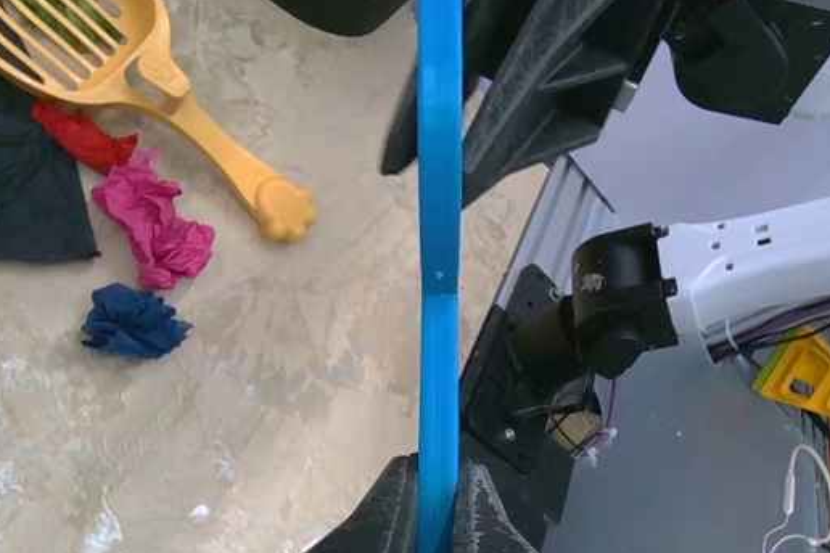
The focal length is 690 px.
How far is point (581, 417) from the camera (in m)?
0.59
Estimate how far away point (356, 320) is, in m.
0.47
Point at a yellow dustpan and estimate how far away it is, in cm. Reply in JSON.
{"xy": [61, 28], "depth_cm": 38.7}
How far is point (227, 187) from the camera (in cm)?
44.0
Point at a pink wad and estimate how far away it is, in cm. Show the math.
Location: (169, 240)
Opposite edges: (126, 164), (187, 277)
Span in pixels = sqrt((187 - 126)^2 + (277 - 164)^2) = 128 px
True span ≈ 6.7 cm
Depth = focal length * true span / span in pixels = 690 * 6.7 / 128 = 36.1 cm
